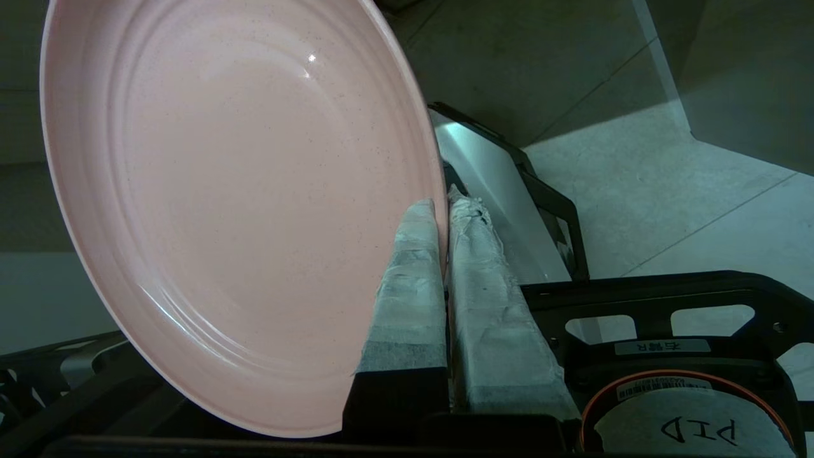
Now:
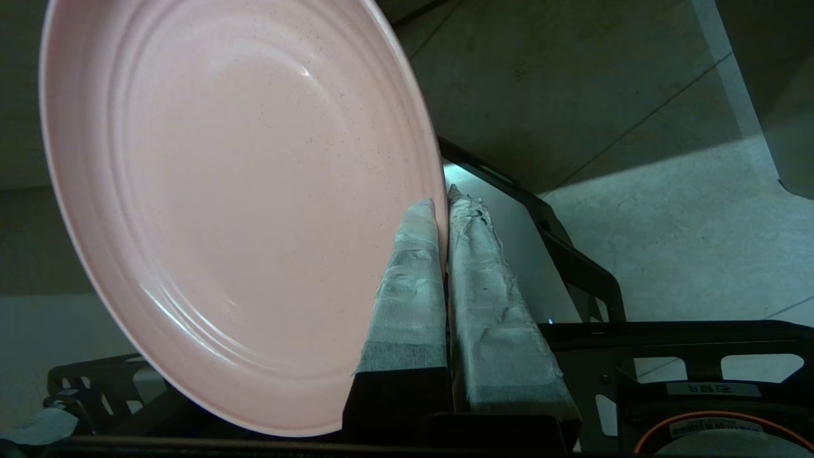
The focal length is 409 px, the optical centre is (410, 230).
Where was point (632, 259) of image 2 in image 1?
[589, 198]
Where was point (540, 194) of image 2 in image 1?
[519, 148]
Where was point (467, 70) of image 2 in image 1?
[457, 49]
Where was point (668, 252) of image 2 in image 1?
[615, 191]
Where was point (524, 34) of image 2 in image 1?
[503, 19]
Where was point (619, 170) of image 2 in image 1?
[578, 128]
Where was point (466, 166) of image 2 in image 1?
[463, 124]
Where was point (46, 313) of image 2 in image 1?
hidden
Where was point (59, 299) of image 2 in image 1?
hidden
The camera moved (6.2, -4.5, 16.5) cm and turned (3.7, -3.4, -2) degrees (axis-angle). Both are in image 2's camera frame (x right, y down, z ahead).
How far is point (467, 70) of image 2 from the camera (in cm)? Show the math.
In image 1: (457, 49)
Lens distortion: small
Corrected for the turn = (457, 49) rotated by (-3.7, 3.4, 2) degrees = (486, 80)
Parallax in x = 486 - 467 = 19 px
Pixels from centre = 486 - 410 = 76 px
Depth = (focal length · move right - pixels from centre · move ahead) / parallax = (409 · 6.2 - 76 · 16.5) / 19 = (2535.8 - 1254) / 19 = 1281.8 / 19 = 67.5 cm
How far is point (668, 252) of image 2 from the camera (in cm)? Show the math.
In image 1: (615, 191)
Lens distortion: small
Corrected for the turn = (615, 191) rotated by (-3.7, 3.4, 2) degrees = (646, 224)
Parallax in y = 224 - 252 = -28 px
Pixels from centre = 224 - 230 = -6 px
Depth = (focal length · move down - pixels from centre · move ahead) / parallax = (409 · (-4.5) - (-6) · 16.5) / (-28) = (-1840.5 - (-99)) / (-28) = -1741.5 / (-28) = 62.2 cm
